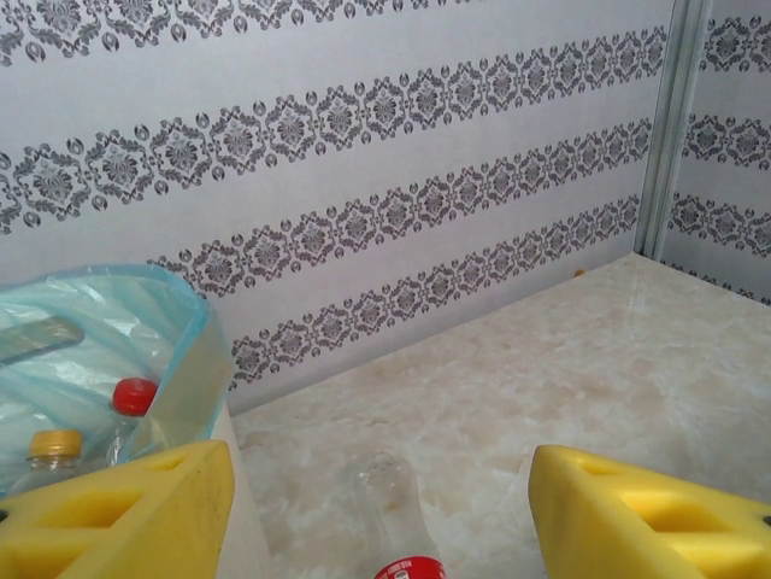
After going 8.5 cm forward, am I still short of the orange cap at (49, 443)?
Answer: Yes.
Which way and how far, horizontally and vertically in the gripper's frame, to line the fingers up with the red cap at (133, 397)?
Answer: To line the gripper up with the red cap at (133, 397) in its own frame, it should move 18.7 cm to the left and 15.5 cm down.
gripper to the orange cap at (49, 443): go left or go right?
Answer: The answer is left.
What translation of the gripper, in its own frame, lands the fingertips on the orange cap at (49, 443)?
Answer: Move the gripper 22.4 cm to the left, 15.8 cm down and 17.0 cm forward.
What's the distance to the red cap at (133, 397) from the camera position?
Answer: Roughly 35.6 cm.
